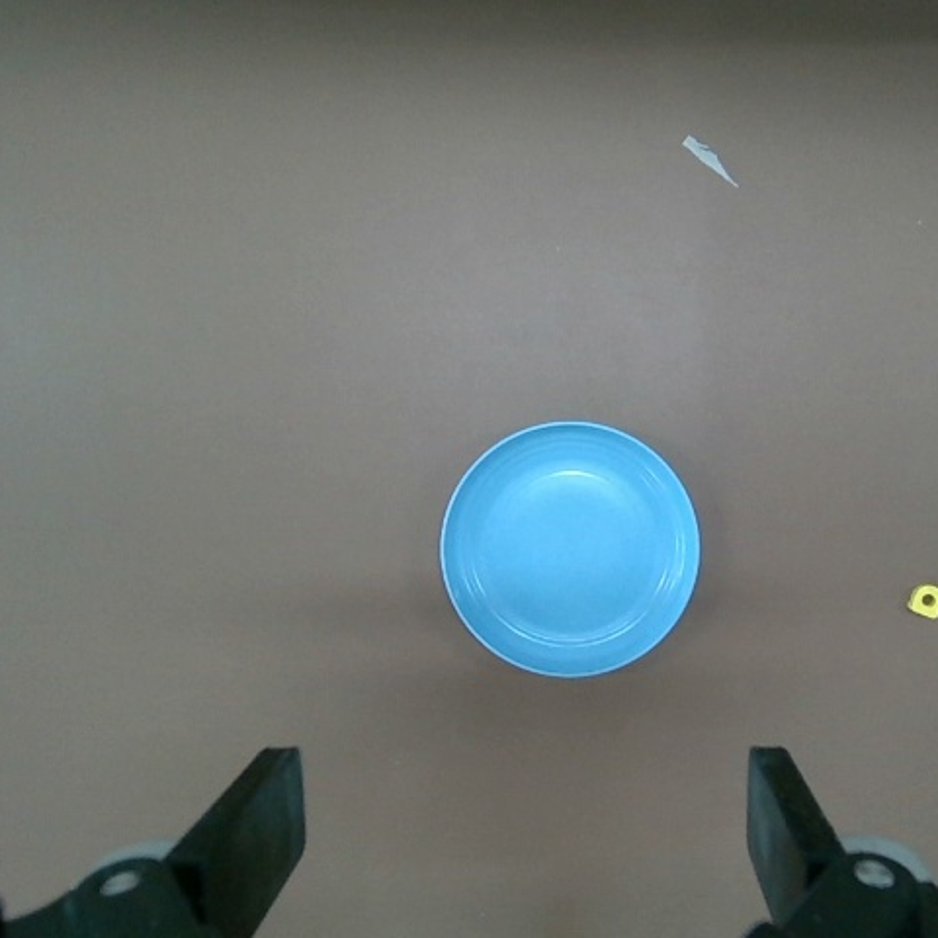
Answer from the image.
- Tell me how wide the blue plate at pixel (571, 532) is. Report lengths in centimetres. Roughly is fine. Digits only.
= 20
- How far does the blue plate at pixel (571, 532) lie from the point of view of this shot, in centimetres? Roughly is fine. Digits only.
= 59
